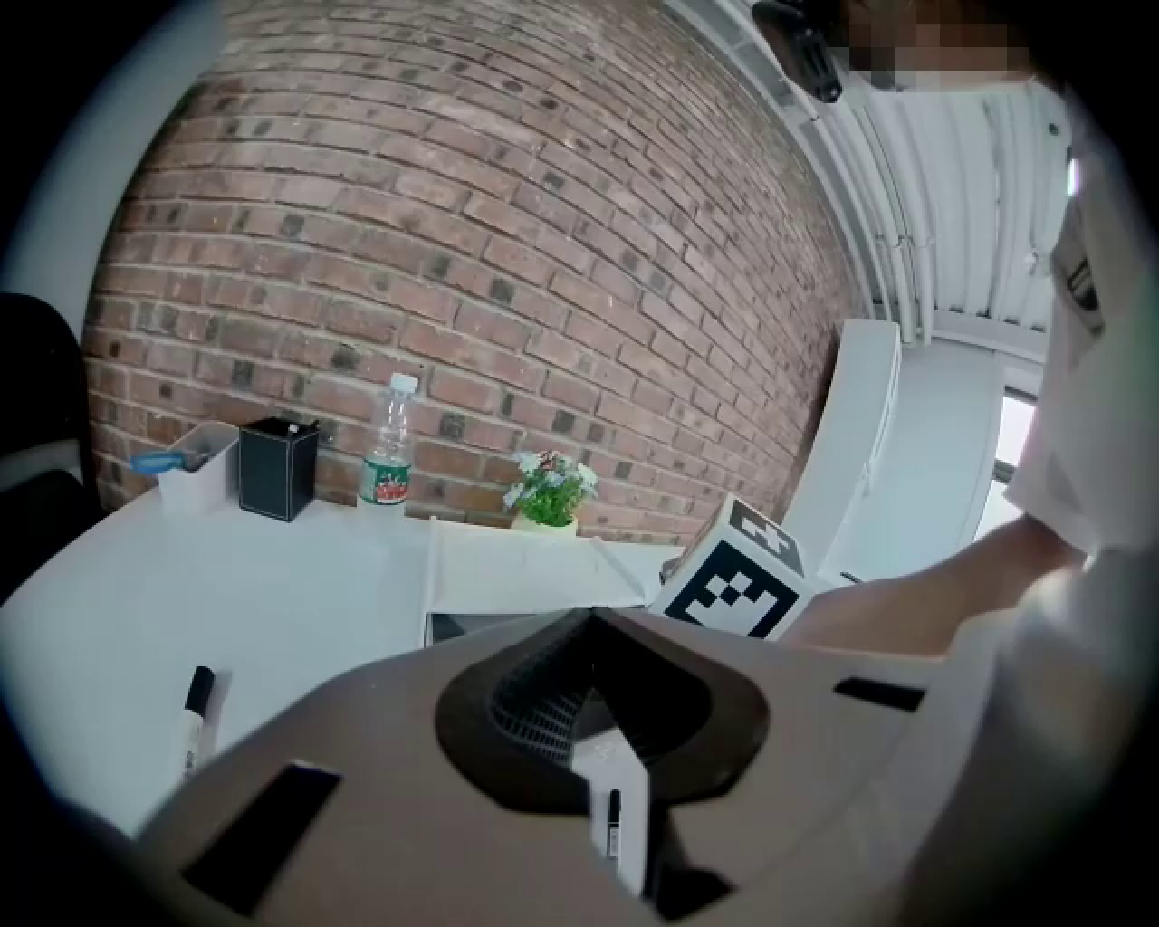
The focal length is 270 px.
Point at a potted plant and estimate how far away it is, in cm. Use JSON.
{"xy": [547, 486], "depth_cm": 41.0}
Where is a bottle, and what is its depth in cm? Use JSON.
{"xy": [384, 440], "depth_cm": 29.4}
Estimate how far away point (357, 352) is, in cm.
31.9
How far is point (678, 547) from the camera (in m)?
0.752
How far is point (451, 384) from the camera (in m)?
0.403
